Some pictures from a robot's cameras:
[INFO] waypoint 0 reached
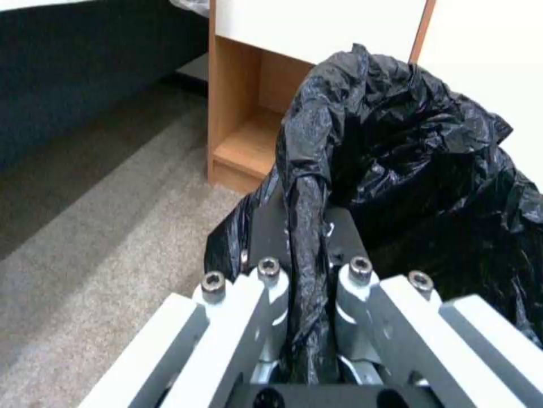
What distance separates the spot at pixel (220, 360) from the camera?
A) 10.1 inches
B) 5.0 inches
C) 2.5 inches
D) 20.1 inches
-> C
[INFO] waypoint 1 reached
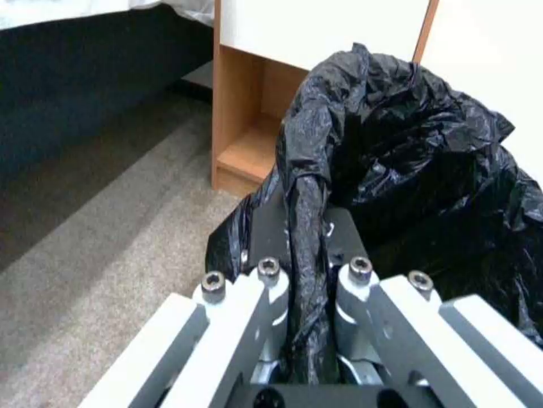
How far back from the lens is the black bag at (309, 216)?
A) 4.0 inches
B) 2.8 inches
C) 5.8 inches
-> A
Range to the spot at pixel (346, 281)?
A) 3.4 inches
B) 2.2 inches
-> A
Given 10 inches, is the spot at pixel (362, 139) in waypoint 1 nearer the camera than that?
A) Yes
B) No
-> A
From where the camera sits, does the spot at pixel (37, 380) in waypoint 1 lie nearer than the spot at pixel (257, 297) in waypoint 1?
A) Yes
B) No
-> B
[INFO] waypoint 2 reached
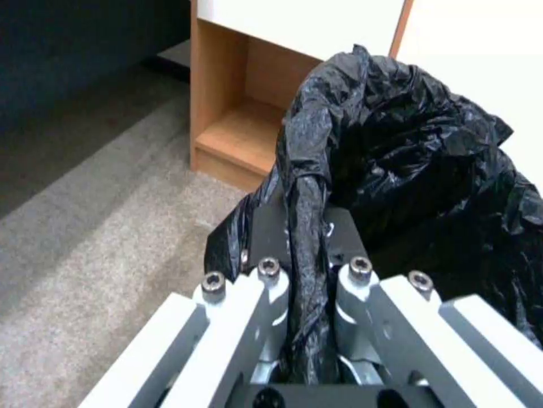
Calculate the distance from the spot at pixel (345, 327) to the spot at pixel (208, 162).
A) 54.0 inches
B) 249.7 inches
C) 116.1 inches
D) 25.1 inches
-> D
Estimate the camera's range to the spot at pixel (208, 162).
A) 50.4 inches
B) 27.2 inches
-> B
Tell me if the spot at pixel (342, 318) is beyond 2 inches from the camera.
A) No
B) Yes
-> B
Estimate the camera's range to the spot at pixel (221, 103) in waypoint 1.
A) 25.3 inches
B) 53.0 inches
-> A
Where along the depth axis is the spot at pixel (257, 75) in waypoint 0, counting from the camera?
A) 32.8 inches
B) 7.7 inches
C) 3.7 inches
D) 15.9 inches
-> A
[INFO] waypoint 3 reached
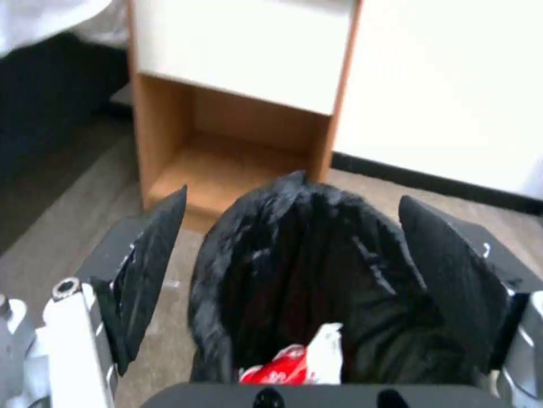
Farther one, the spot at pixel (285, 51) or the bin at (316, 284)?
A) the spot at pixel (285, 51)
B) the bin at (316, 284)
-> A
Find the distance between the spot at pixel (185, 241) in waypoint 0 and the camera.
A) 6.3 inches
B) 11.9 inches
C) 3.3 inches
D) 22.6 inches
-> D
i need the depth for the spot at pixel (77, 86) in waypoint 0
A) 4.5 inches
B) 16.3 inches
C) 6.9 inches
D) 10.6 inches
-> B
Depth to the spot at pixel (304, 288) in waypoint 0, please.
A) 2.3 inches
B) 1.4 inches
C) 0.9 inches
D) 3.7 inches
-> D
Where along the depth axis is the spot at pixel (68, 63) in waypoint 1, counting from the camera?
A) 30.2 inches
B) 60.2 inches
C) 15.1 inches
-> C
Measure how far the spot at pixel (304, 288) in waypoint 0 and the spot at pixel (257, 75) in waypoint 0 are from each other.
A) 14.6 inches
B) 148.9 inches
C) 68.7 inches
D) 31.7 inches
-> D
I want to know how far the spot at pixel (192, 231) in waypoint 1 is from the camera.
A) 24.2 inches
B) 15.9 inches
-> A
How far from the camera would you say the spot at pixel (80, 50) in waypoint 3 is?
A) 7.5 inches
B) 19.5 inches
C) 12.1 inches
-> B
